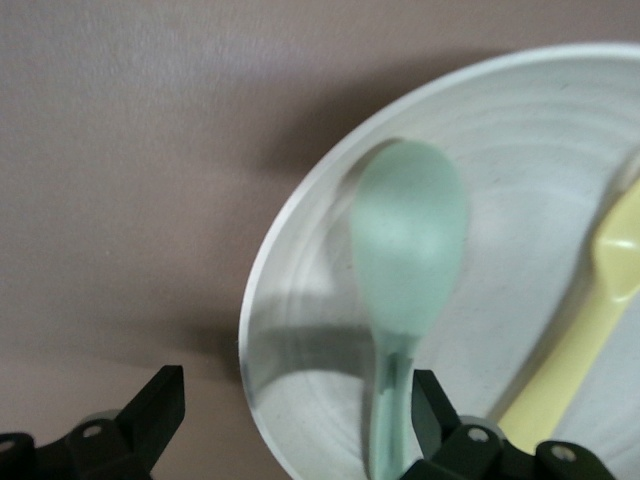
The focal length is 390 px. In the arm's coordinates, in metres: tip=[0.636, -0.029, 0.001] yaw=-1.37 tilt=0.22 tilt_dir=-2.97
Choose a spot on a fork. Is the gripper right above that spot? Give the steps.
Fork: at (599, 301)
Where the gripper would land: (298, 390)
Gap right in the image ≈ 0.116 m
Gap up in the image ≈ 0.042 m
Image right, in the arm's axes = (cos(yaw), sin(yaw)) = (cos(-1.37), sin(-1.37)) = (0.199, -0.980)
Image up, in the arm's axes = (-sin(yaw), cos(yaw)) = (0.980, 0.199)
Move = gap right × image right + gap up × image up = 0.116 × (0.199, -0.980) + 0.042 × (0.980, 0.199) = (0.064, -0.105) m
New position = tip + move = (0.636, -0.029) + (0.064, -0.105) = (0.700, -0.134) m
Distance to move = √(0.064² + (-0.105)²) = 0.123 m
Lined up (within 0.02 m)? 0.123 ≥ 0.02, so no
